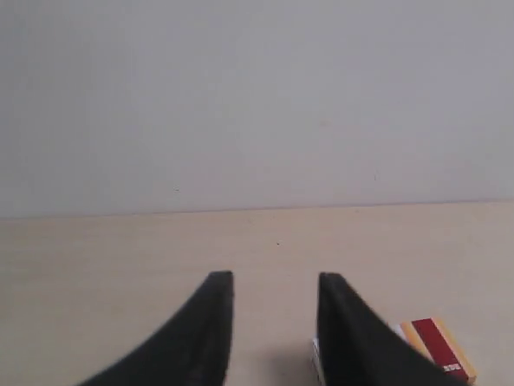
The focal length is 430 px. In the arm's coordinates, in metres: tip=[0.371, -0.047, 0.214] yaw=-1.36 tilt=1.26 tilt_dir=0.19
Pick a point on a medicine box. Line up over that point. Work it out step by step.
Medicine box: at (439, 345)
Going straight down, the gripper lands: below the image
Gap right in the image ≈ 0.152 m
Gap up in the image ≈ 0.131 m
Image right, in the arm's axes = (cos(yaw), sin(yaw)) = (cos(-1.36), sin(-1.36)) = (0.209, -0.978)
Image up, in the arm's axes = (-sin(yaw), cos(yaw)) = (0.978, 0.209)
Move = gap right * image right + gap up * image up = 0.152 * (0.209, -0.978) + 0.131 * (0.978, 0.209) = (0.160, -0.121) m
Target = tip + move = (0.371, -0.047) + (0.160, -0.121) = (0.531, -0.168) m
Length of the move = sqrt(0.160^2 + (-0.121)^2) = 0.201 m
Already lined up (within 0.02 m)? 0.201 >= 0.02, so no
